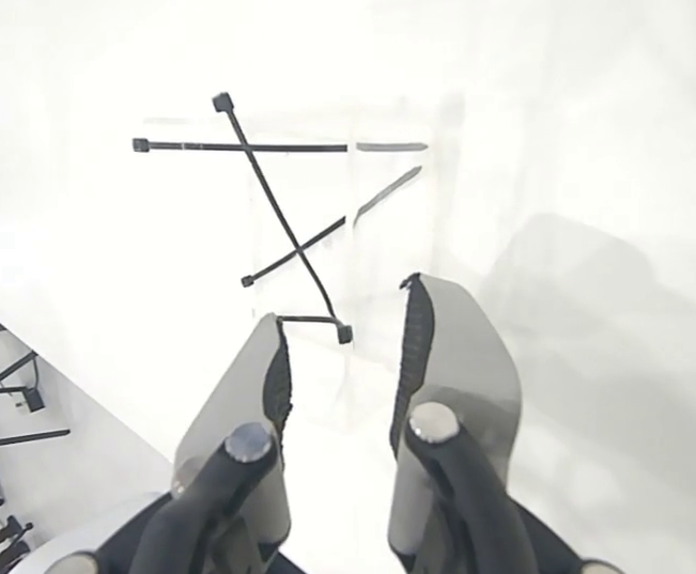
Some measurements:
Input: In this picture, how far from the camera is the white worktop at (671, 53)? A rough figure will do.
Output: 111 mm
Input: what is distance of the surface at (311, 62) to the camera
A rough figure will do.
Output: 173 mm
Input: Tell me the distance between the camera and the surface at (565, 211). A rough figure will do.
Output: 131 mm
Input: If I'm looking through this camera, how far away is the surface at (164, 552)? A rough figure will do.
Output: 64 mm
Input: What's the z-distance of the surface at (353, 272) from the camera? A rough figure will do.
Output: 182 mm
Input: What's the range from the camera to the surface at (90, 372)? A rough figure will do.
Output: 363 mm
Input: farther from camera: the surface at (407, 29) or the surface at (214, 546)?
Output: the surface at (407, 29)
